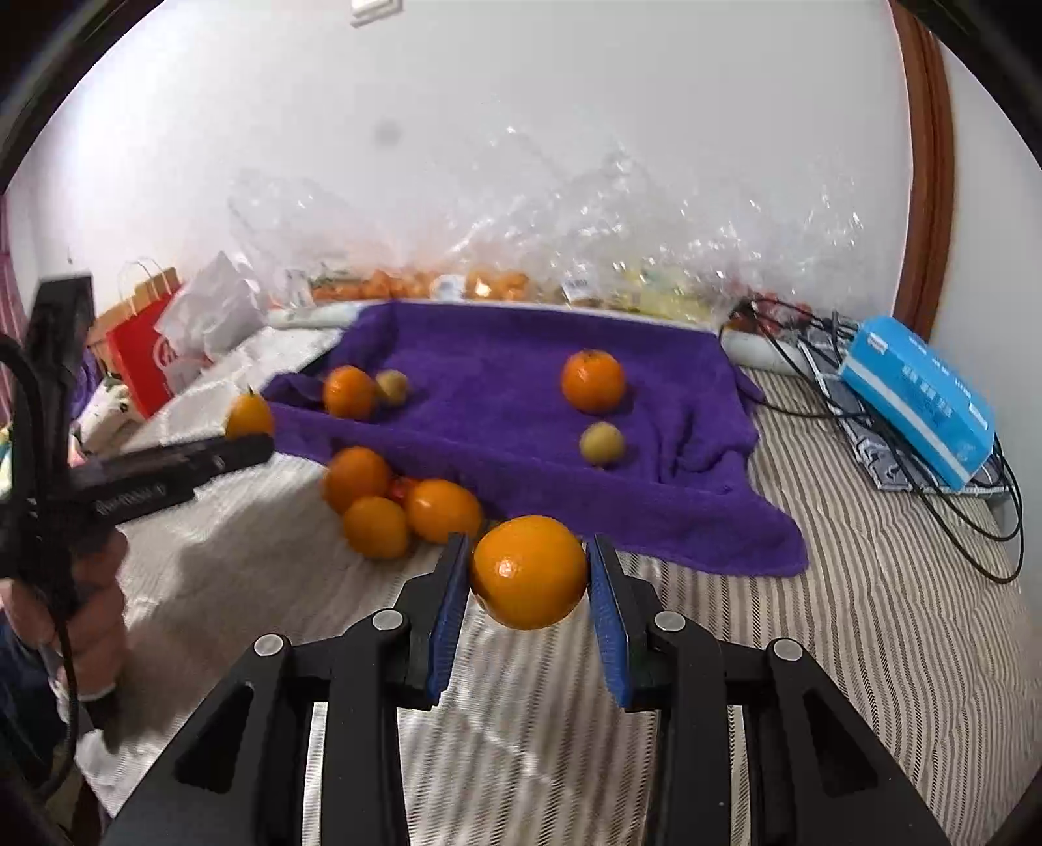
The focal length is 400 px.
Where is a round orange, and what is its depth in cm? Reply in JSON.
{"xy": [529, 571], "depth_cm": 10.1}
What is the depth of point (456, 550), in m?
0.10
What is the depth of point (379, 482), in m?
0.21
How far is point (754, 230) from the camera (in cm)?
35.6
